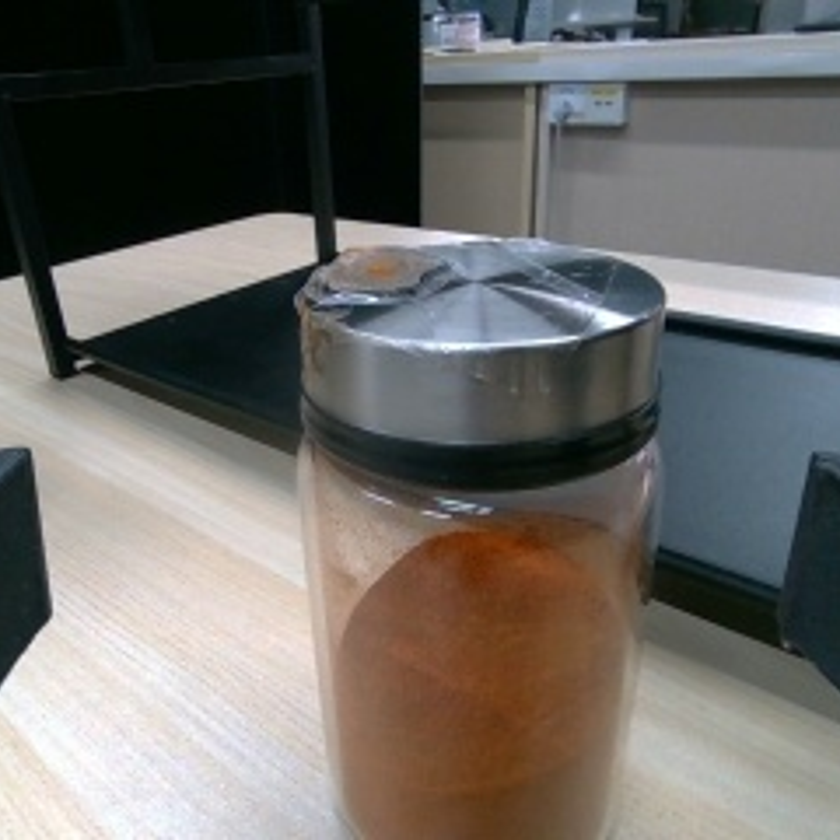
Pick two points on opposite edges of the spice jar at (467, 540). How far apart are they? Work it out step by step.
Physical size ≈ 6.1 cm
Edges: (306, 540), (652, 540)
Size in pixels = 652 - 306 = 346 px
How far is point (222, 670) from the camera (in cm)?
23.0
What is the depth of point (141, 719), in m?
0.22
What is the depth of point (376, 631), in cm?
13.3
